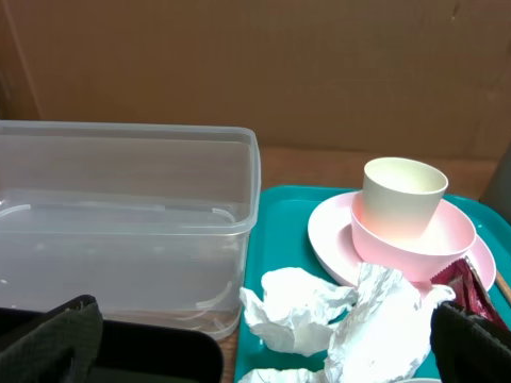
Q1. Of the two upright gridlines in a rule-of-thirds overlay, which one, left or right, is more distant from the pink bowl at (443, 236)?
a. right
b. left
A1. b

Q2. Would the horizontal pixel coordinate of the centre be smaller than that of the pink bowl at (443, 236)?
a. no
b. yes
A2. b

